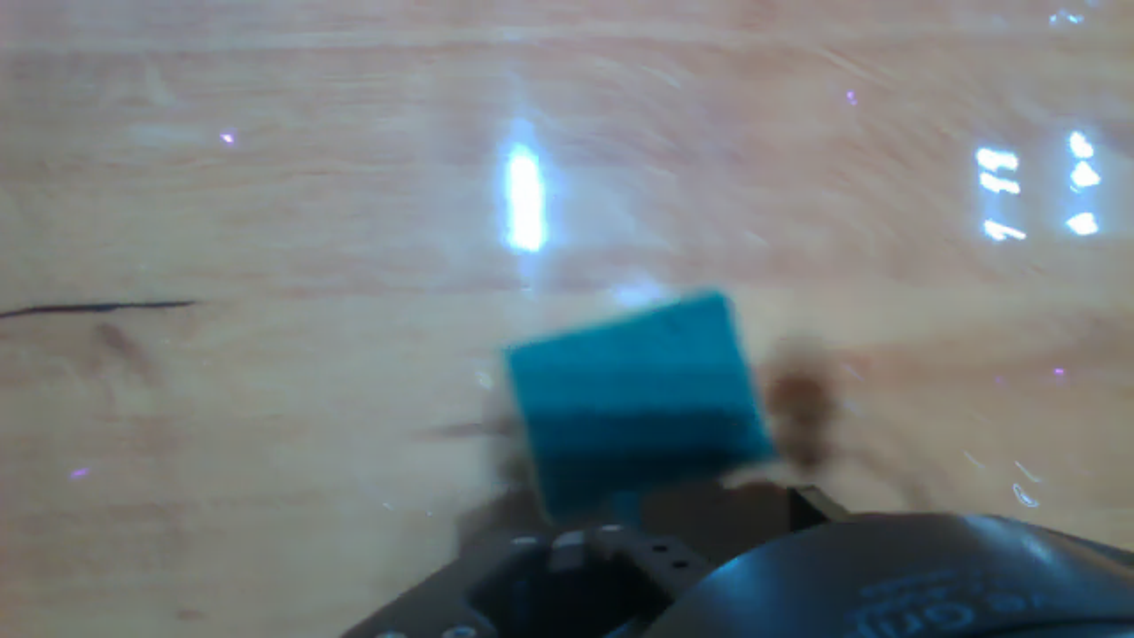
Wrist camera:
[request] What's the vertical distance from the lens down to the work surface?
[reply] 0.340 meters
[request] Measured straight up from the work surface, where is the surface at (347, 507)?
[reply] 0.000 meters
